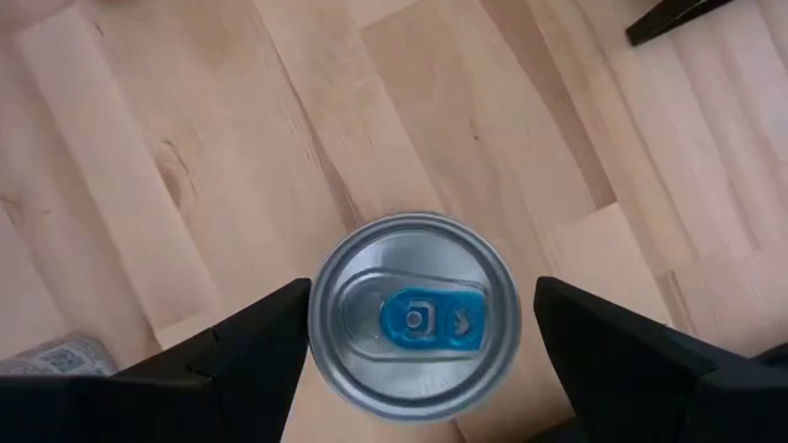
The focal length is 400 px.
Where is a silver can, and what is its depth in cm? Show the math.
Pixel: (414, 303)
Edges: (309, 317), (520, 317)
Apparent span = 520 − 309 = 211 px
Physical span ≈ 4.9 cm
Distance = focal length × physical span / apparent span = 400 × 4.9 / 211 = 9.3 cm
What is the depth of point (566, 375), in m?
0.092
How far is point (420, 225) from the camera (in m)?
0.095
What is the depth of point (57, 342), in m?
0.226
